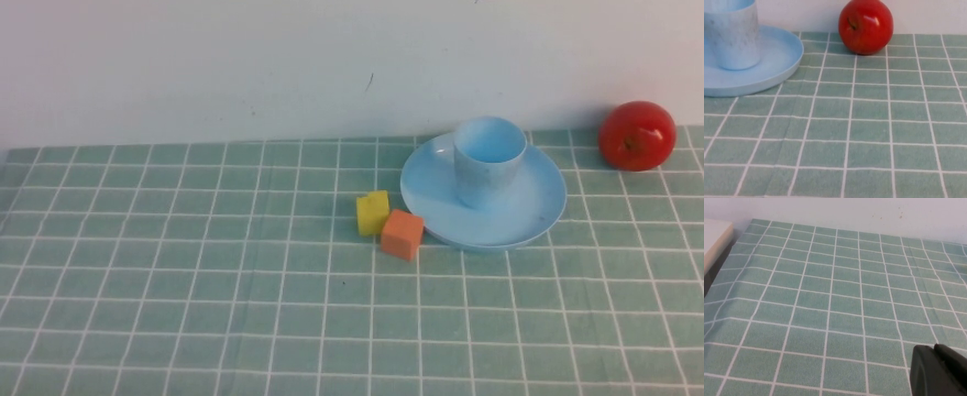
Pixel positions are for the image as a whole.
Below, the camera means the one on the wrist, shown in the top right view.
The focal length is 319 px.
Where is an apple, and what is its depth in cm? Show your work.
Pixel: (865, 25)
Endpoints: (838, 27), (893, 27)
Apparent size = 893 - 838 = 55 px
Actual size ≈ 7.6 cm
Distance = focal length * actual size / apparent size = 319 * 7.6 / 55 = 44.1 cm
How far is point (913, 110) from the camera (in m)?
0.380
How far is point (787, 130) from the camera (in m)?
0.345
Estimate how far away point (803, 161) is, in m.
0.315
